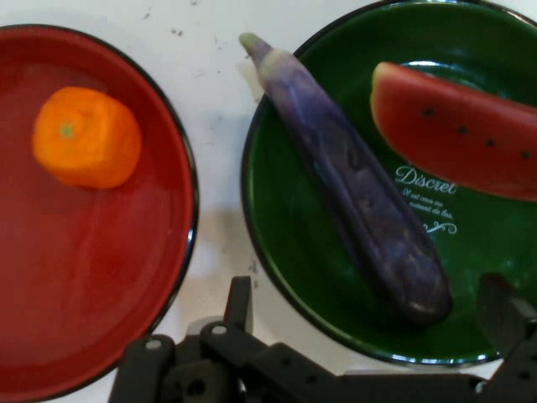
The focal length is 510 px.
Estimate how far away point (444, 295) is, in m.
0.293
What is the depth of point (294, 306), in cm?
30.8
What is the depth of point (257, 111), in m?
0.320
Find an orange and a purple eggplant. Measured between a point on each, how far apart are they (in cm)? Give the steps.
Orange: pixel (88, 137), depth: about 31.3 cm
Purple eggplant: pixel (361, 192), depth: about 29.3 cm
Difference in the image plane: about 16.7 cm
Depth difference = 31.3 - 29.3 = 2.0 cm
Total distance = sqrt(difference in the image plane^2 + depth difference^2) = sqrt(16.7^2 + 2.0^2) = 16.8 cm
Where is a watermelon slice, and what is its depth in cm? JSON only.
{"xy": [461, 133], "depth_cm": 28.0}
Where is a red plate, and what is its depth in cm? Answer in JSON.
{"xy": [85, 277], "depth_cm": 35.3}
